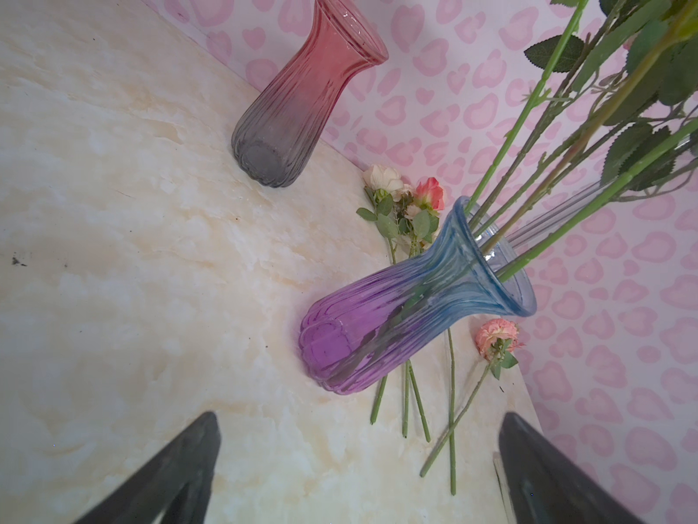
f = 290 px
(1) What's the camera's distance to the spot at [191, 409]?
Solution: Estimated at 23.7 centimetres.
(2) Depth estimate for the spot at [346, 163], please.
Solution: About 62.7 centimetres.
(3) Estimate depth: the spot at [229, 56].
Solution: Roughly 52.4 centimetres from the viewpoint.
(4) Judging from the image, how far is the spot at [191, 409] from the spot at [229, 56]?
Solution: About 53.9 centimetres, straight-line.
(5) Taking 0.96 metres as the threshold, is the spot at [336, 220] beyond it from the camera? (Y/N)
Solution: N.
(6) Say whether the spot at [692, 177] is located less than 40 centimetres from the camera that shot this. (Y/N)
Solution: N.
